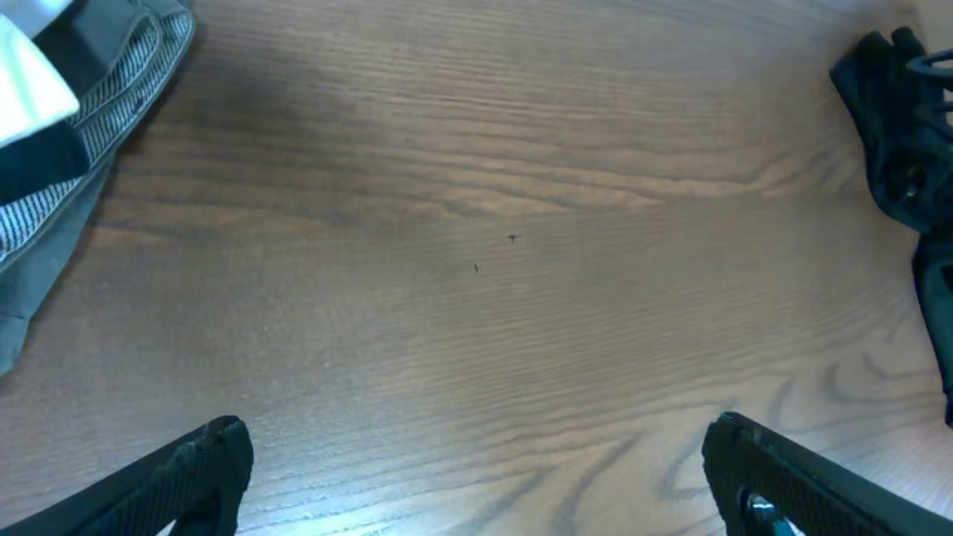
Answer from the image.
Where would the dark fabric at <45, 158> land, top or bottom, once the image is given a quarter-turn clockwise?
top
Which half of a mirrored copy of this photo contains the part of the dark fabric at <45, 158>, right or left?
right
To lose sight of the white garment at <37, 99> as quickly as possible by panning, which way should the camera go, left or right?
right
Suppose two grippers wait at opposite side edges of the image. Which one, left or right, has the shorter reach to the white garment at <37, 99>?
left
